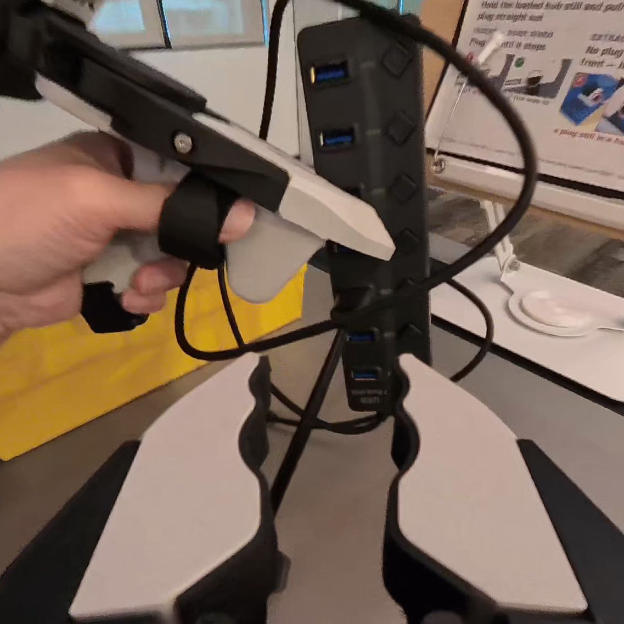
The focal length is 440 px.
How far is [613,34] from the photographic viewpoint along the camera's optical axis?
11.87 inches

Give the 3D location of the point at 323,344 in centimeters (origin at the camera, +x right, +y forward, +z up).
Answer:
(1.1, 40.2, -3.6)

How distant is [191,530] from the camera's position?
0.229 ft

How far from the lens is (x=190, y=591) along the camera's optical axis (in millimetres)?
59

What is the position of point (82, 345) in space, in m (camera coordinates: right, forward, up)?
(-0.150, 0.299, -0.027)

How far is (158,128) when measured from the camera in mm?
160

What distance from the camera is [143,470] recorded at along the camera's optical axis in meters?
0.084

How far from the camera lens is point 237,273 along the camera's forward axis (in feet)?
0.648

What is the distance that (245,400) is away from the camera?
104 millimetres

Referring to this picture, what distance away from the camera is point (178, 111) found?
166 millimetres

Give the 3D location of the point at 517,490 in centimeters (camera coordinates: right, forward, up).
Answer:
(3.8, 7.5, -3.4)

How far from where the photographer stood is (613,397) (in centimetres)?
32.8
